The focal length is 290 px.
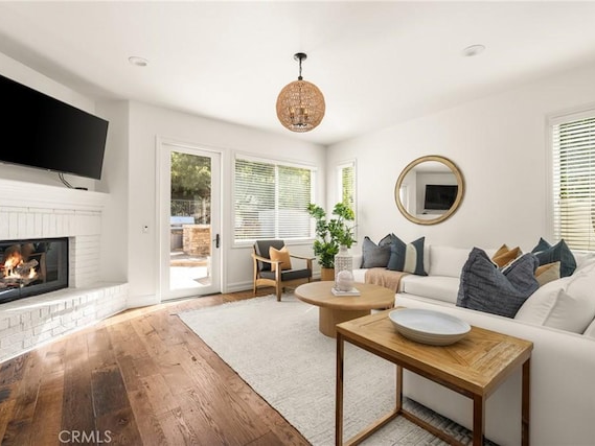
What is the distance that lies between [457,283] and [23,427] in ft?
12.2

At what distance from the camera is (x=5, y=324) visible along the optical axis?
2327 millimetres

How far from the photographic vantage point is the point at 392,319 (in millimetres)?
1367

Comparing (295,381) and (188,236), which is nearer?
(295,381)

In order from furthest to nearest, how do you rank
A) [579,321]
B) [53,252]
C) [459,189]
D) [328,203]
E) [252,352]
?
[328,203] > [459,189] > [53,252] > [252,352] > [579,321]

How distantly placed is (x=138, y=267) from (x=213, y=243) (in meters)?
1.12

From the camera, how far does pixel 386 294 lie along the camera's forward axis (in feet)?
9.26

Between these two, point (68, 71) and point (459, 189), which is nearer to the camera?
point (68, 71)

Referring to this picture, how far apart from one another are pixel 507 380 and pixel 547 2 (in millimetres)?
2520

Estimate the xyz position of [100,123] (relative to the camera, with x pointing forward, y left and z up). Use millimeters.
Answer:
(3416, 2343, 1183)

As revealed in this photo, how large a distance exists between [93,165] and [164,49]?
172cm

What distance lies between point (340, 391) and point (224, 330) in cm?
192

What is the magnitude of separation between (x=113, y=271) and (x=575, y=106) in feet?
18.5

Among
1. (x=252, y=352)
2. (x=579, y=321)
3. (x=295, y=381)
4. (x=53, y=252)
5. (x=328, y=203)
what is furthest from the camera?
(x=328, y=203)

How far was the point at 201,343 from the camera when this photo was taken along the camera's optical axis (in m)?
2.74

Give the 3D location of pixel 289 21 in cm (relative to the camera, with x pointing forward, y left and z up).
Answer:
(224, 7, 154)

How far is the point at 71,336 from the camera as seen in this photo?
2.84 m

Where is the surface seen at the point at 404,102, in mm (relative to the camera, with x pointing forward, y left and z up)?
(3886, -1398, 1583)

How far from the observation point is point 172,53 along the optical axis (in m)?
2.67

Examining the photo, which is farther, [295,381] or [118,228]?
[118,228]

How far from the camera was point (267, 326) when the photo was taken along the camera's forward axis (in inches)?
123

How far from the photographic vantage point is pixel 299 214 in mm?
5706

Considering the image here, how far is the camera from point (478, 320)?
59.0 inches
